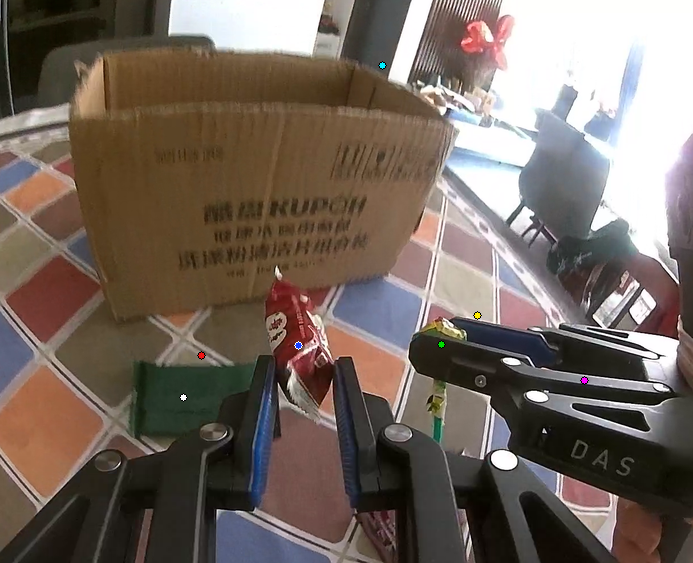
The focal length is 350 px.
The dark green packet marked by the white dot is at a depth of 18 cm.
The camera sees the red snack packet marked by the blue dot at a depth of 12 cm.
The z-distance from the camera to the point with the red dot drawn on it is 21 cm.
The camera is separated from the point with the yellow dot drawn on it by 32 cm.
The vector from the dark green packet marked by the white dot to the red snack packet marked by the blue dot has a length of 11 cm.
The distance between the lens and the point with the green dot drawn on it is 14 cm.
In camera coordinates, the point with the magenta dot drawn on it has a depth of 10 cm.
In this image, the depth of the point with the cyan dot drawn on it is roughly 272 cm.
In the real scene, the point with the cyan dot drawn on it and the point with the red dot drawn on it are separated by 323 cm, point to point.
